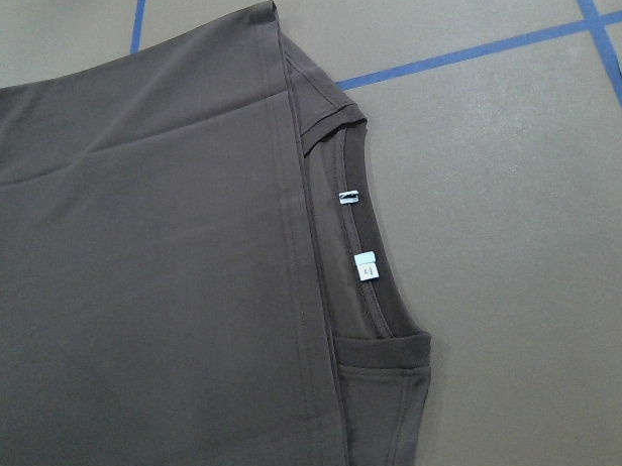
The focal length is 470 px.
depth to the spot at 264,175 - 363 millimetres
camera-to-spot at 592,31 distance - 329 millimetres
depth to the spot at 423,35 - 373 millimetres
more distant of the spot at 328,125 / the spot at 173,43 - The spot at 173,43
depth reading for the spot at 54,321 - 367 millimetres
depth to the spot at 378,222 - 320 millimetres
